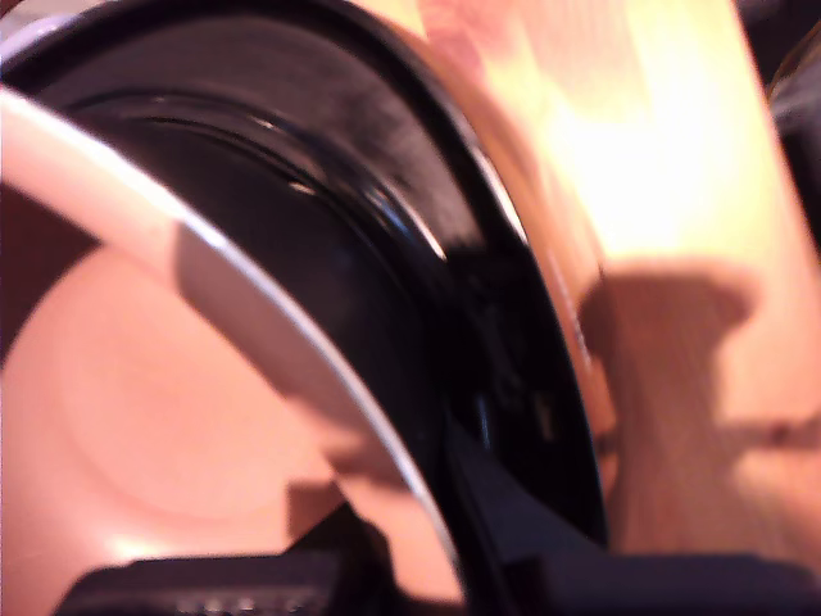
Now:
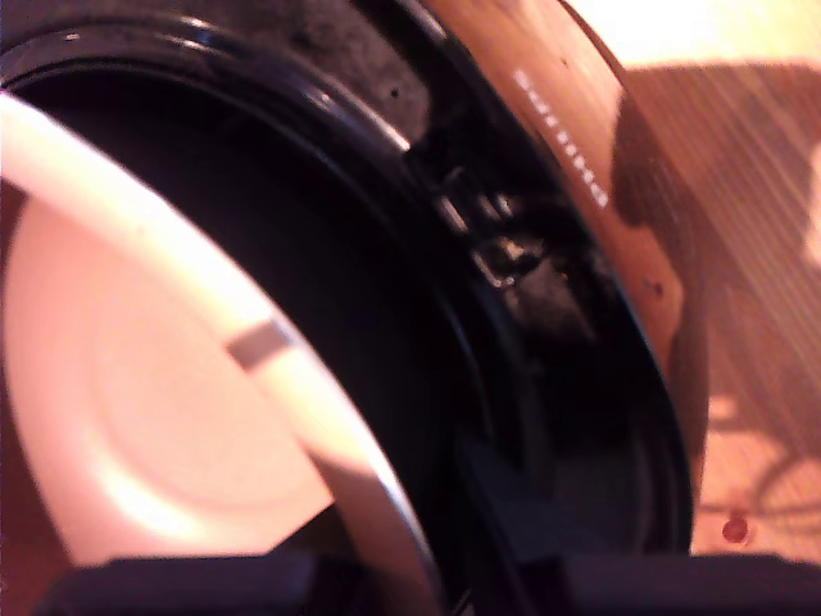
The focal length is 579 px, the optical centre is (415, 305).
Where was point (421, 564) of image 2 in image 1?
moved
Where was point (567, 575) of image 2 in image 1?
on the gripper
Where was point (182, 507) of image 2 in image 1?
[121, 501]
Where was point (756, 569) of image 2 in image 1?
on the gripper
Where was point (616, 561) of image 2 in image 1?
on the gripper
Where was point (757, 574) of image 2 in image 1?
on the gripper
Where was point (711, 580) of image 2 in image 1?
on the gripper
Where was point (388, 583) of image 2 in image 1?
on the gripper
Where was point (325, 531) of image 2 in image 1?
on the gripper
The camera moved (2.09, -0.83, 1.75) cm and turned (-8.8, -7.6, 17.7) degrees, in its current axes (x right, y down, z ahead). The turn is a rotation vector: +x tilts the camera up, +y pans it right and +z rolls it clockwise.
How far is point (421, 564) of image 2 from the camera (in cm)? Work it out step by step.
Match in image 1: it moved, so can't triangulate
Depth by eye ≈ 8.3 cm
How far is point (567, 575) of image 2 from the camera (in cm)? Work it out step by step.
Match in image 1: it moves with the camera, so can't triangulate
Depth by eye ≈ 5.4 cm
